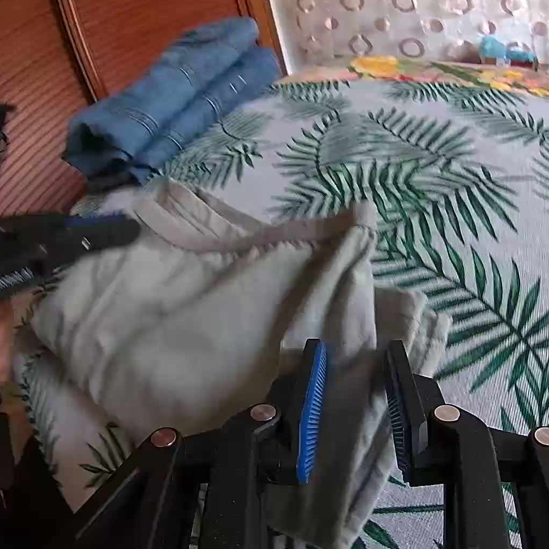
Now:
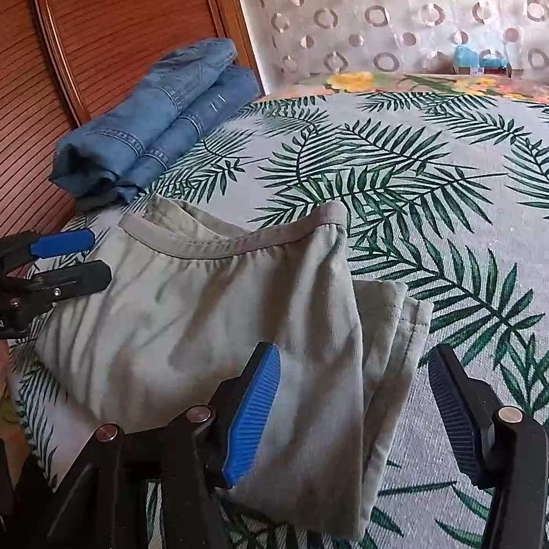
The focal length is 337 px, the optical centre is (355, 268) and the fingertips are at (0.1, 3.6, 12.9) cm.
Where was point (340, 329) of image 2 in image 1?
[353, 339]
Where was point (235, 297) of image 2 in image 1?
[251, 295]
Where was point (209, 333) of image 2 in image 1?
[220, 330]
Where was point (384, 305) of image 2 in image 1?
[402, 317]
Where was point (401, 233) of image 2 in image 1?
[422, 235]
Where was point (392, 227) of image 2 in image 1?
[413, 228]
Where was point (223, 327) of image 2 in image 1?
[236, 325]
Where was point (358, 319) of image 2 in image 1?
[373, 330]
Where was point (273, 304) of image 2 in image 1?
[288, 307]
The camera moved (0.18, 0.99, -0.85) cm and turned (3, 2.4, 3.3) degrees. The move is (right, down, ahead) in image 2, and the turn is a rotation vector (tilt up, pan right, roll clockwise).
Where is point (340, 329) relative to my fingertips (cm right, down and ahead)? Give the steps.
Match in image 1: (353, 339)
Lens distortion: small
With the camera's turn undone = (353, 339) rotated by (-3, -2.4, -3.3) degrees = (343, 358)
Disparity in y = 358 - 329 = 29 px
Pixels from centre = 358 - 268 = 90 px
Depth = (focal length * move down - pixels from centre * move ahead) / disparity = (337 * 0.99 - 90 * (-0.85)) / 29 = (333.63 - (-76.5)) / 29 = 410.13 / 29 = 14.1 cm
Right of the camera = (x - centre x) * depth / focal length = (340 - 355) * 14.1 / 337 = -0.6 cm
Down from the camera = (y - centre y) * depth / focal length = (329 - 268) * 14.1 / 337 = 2.6 cm
Offset = (right, down, depth) - fingertips = (-0.6, 2.6, 14.1) - (0.1, 3.6, 12.9) = (-0.7, -1.0, 1.2) cm
Between the fingers? maybe
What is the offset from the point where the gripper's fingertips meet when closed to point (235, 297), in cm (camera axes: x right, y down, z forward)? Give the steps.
Match in image 1: (251, 295)
Lens distortion: small
With the camera's turn undone = (251, 295) rotated by (-3, -2.4, -3.3) degrees = (237, 320)
Disparity in y = 320 - 297 = 23 px
Pixels from centre = 320 - 268 = 52 px
Depth = (focal length * move down - pixels from centre * move ahead) / disparity = (337 * 0.99 - 52 * (-0.85)) / 23 = (333.63 - (-44.2)) / 23 = 377.83 / 23 = 16.4 cm
Right of the camera ~ -6.2 cm
Down from the camera ~ 1.5 cm
Offset = (right, down, depth) - fingertips = (-6.2, 1.5, 16.4) - (0.1, 3.6, 12.9) = (-6.3, -2.1, 3.5) cm
Between the fingers? no
